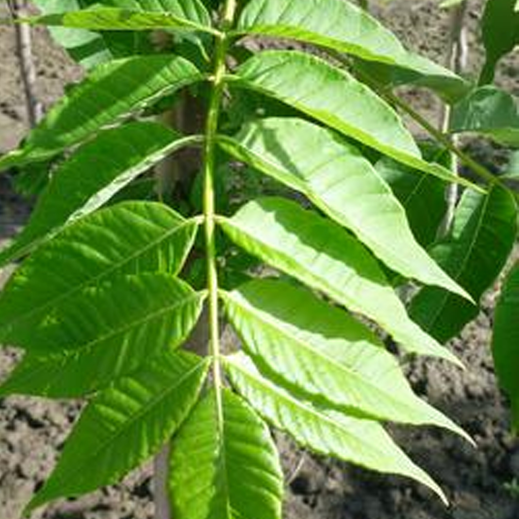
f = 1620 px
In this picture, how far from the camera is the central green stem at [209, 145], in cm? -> Looks like 62.5 centimeters.
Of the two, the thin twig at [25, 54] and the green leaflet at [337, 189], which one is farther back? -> The thin twig is the more distant one.
